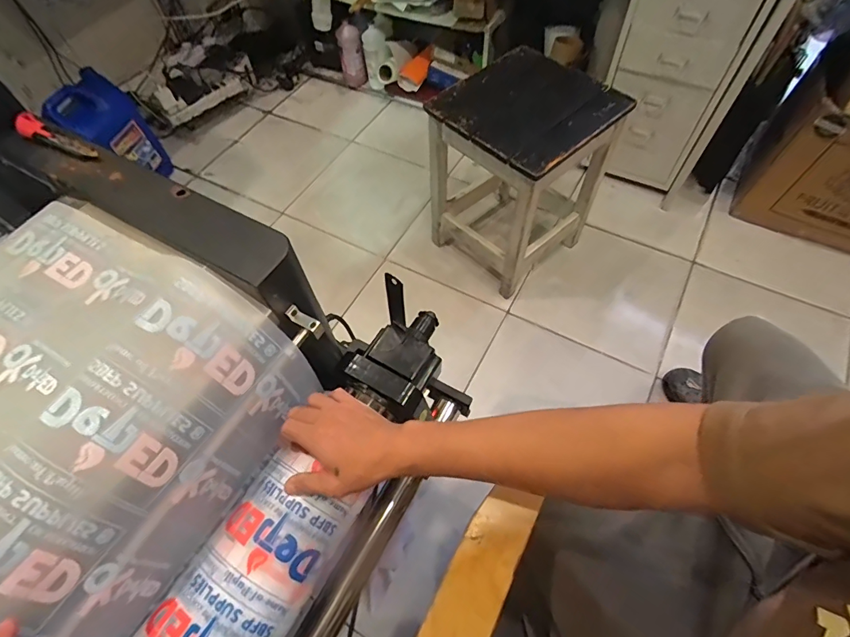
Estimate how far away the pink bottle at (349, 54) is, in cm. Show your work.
Edge pixels: (345, 20), (357, 88)
Real size across the view ≈ 26.3 cm
Apparent size = √((357 − 345)² + (88 − 20)²) = 69 px
Focal length ≈ 430 px
Distance = focal length × real size ÷ apparent size = 430 × 26.3 ÷ 69 = 163.9 cm
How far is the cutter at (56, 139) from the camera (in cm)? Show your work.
Edge pixels: (16, 115), (97, 159)
Real size across the view ≈ 11.6 cm
Apparent size = √((97 − 16)² + (159 − 115)²) = 92 px
Distance = focal length × real size ÷ apparent size = 430 × 11.6 ÷ 92 = 54.2 cm
